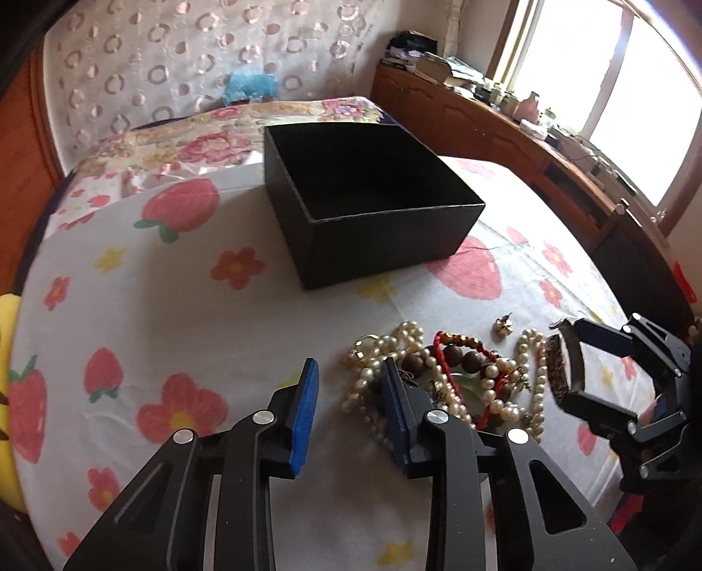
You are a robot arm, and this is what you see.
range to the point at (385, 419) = 125 millimeters.
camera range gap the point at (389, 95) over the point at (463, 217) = 1423 millimeters.
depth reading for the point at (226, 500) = 43 millimeters.
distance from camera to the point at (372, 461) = 118 millimeters.
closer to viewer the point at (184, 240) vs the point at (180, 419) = The point at (180, 419).
